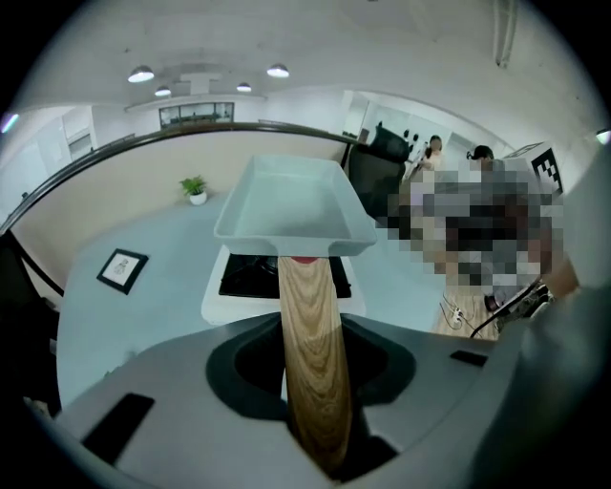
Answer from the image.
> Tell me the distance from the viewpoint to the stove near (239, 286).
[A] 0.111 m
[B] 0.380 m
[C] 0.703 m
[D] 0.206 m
[D]
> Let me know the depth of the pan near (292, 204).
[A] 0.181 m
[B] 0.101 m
[A]
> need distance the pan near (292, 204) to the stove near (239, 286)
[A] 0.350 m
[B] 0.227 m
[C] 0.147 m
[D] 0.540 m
[C]
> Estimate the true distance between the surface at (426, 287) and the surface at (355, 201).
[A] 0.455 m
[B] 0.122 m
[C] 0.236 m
[A]
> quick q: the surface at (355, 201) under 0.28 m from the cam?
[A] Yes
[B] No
[A]
